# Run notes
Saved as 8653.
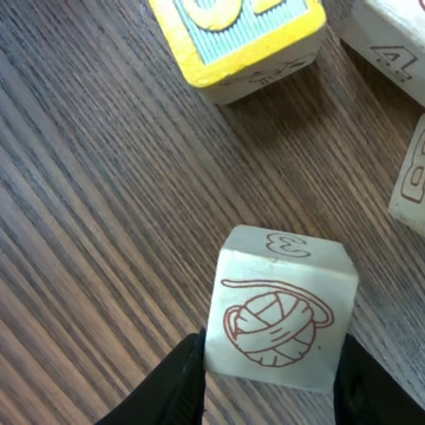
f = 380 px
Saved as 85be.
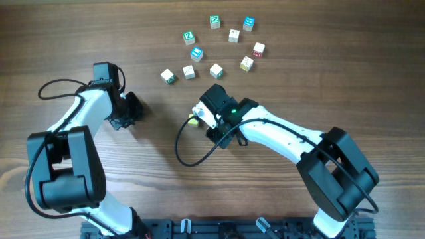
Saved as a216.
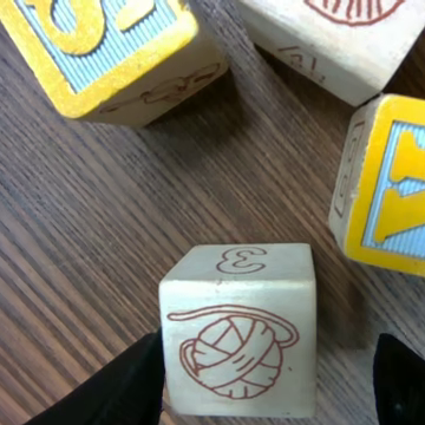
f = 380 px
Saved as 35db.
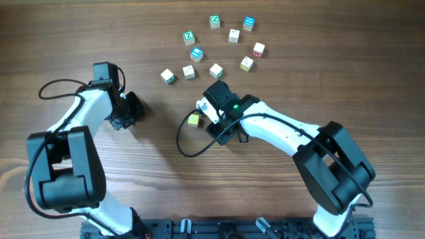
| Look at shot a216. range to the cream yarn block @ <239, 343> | 7.7 cm. |
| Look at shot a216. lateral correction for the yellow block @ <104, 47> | Left. |
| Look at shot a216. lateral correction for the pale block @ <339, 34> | Right. |
